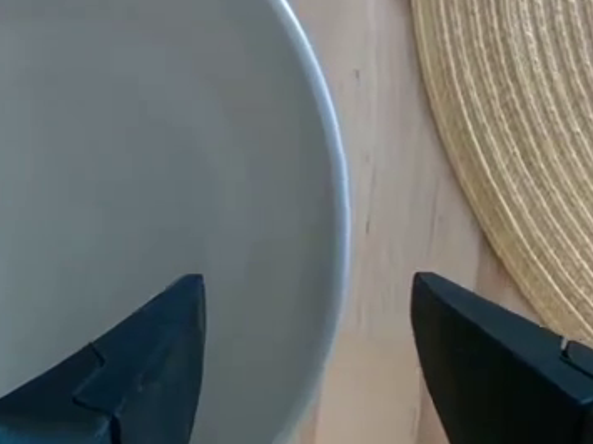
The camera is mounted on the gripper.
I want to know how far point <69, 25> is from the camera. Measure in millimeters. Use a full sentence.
The distance between the camera and point <69, 25> comes out to 161 millimeters.
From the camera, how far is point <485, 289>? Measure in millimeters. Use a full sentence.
From the lens, point <485, 289> is about 171 millimeters away.
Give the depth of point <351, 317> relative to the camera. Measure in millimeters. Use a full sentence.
From where the picture was taken, point <351, 317> is about 171 millimeters away.
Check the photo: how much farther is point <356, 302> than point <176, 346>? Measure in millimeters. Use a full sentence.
The additional distance from the camera to point <356, 302>, beyond point <176, 346>, is 92 millimeters.
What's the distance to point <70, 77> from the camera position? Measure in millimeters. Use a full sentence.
From the viewpoint of this photo, point <70, 77> is 165 millimeters away.
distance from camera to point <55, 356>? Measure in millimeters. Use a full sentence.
The distance between the lens and point <55, 356> is 167 millimeters.
